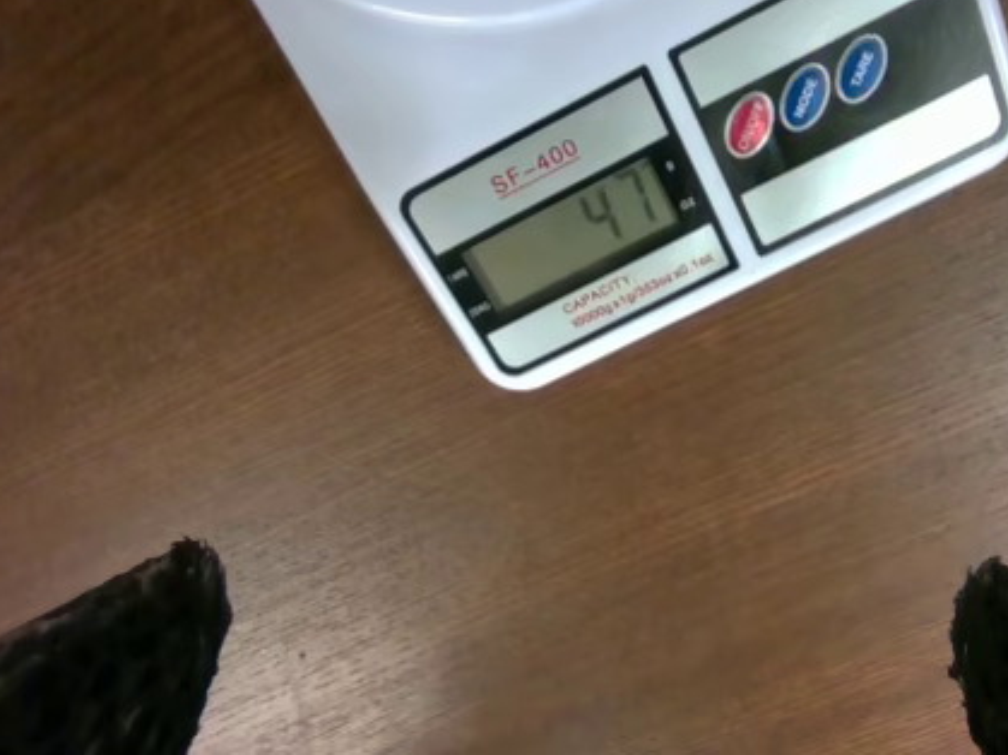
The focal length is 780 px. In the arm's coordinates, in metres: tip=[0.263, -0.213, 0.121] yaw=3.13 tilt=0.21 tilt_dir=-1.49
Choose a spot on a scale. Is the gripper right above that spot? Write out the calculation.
Scale: at (629, 155)
Going straight down, the gripper lands at: (610, 345)
Error right in the image ~ 0.004 m
Error up in the image ~ 0.050 m
Image right, in the arm's axes = (cos(yaw), sin(yaw)) = (cos(3.13), sin(3.13)) = (-1.000, 0.012)
Image up, in the arm's axes = (-sin(yaw), cos(yaw)) = (-0.012, -1.000)
Move = error right * image right + error up * image up = 0.004 * (-1.000, 0.012) + 0.050 * (-0.012, -1.000) = (-0.005, -0.050) m
Target = tip + move = (0.263, -0.213) + (-0.005, -0.050) = (0.258, -0.263) m
Distance to move = sqrt((-0.005)**2 + (-0.050)**2) = 0.050 m
Lined up (within 0.02 m)? 0.050 >= 0.02, so no
